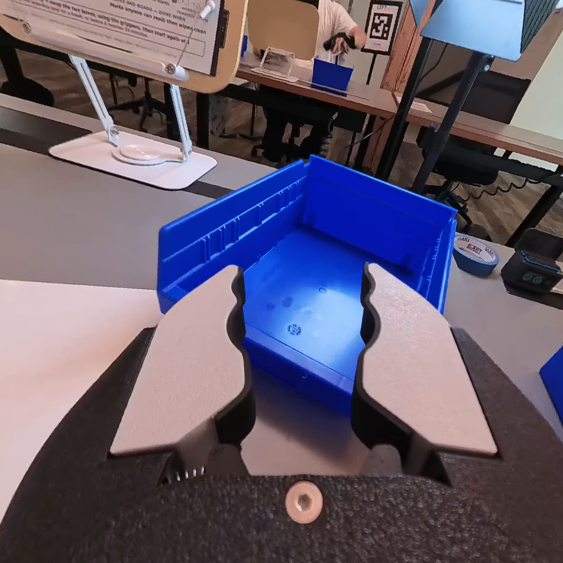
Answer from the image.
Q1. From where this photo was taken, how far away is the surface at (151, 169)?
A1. Approximately 536 mm

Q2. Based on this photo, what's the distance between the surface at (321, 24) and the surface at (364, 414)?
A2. Approximately 2442 mm

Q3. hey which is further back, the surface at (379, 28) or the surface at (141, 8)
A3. The surface at (379, 28)

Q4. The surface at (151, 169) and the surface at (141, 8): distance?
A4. Approximately 206 mm

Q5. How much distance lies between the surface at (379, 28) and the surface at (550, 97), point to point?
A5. Approximately 2937 mm

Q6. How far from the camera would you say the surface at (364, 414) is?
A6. Approximately 71 mm

